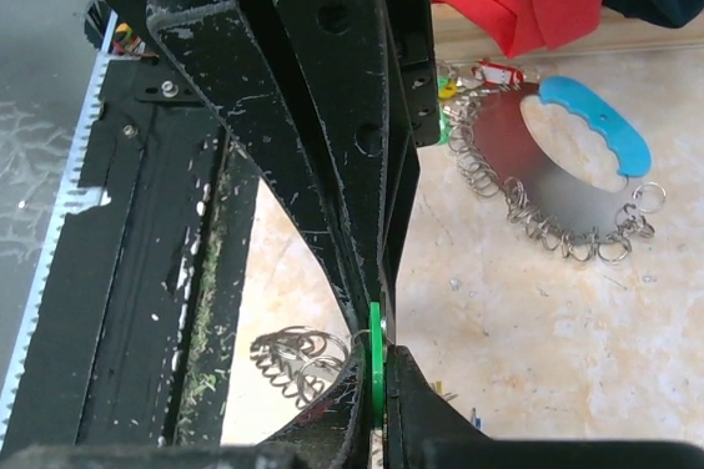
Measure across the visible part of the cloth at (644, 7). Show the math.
Real size ≈ 6.5 cm
Opposite edges: (607, 7), (703, 7)
Size in the image = 703 - 607 = 96 px
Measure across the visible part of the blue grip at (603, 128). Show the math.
Real size ≈ 11.6 cm
Opposite edges: (549, 77), (648, 171)
Size in the image = √((648 - 549)² + (171 - 77)²) = 137 px
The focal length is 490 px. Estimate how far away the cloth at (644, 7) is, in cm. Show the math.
Distance from the camera = focal length × real size / size in the image = 490 × 6.5 / 96 = 33.2 cm
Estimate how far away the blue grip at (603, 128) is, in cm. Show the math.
Distance from the camera = focal length × real size / size in the image = 490 × 11.6 / 137 = 41.5 cm
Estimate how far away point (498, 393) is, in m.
0.348
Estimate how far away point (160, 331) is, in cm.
37.1
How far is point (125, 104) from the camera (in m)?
0.429
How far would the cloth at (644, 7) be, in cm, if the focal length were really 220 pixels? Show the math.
Distance from the camera = focal length × real size / size in the image = 220 × 6.5 / 96 = 14.9 cm
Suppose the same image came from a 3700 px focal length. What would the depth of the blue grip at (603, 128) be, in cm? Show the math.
Distance from the camera = focal length × real size / size in the image = 3700 × 11.6 / 137 = 313.3 cm
